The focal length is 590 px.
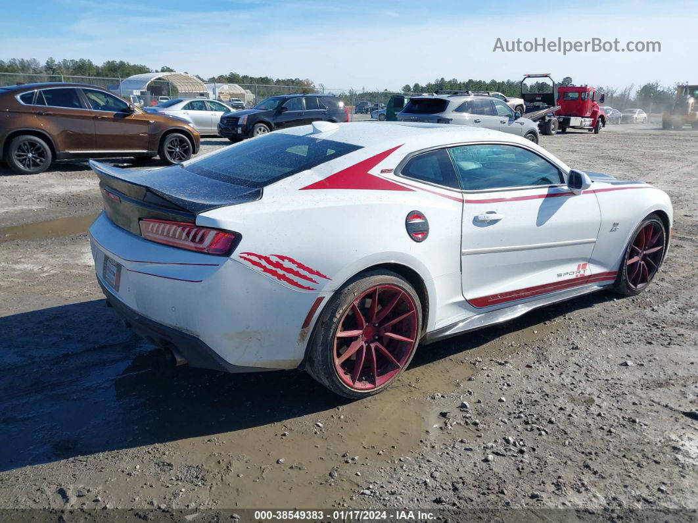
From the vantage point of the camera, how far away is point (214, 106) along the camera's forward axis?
20.2 meters

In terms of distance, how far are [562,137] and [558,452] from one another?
2532 cm

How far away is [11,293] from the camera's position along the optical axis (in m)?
5.06

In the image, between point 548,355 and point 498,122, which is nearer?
point 548,355

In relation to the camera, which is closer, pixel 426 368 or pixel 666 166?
pixel 426 368

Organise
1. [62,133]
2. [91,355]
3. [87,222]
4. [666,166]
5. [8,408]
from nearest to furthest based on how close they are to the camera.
[8,408], [91,355], [87,222], [62,133], [666,166]

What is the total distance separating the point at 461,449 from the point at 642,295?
10.7 feet

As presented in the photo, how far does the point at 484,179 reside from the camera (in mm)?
4082

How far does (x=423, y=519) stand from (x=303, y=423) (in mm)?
958

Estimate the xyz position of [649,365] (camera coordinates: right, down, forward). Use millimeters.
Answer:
(2075, 718, 4094)

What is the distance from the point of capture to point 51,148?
10953mm

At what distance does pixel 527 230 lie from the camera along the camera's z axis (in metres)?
4.17

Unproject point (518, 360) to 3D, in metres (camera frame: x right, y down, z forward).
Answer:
(1.18, 0.69, 4.14)

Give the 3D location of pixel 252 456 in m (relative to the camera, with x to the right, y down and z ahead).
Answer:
(-0.48, 0.98, 2.98)

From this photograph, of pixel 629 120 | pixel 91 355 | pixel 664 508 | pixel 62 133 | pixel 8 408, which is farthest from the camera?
pixel 629 120

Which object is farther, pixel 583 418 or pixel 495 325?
pixel 495 325

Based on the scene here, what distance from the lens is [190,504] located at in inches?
103

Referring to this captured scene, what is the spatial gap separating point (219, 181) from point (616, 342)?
3130 millimetres

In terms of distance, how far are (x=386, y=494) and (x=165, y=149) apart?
36.0 ft

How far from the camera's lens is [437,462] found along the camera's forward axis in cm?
296

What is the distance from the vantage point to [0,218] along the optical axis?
7.86 m

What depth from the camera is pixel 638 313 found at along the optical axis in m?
5.04

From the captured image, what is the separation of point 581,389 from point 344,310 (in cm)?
165
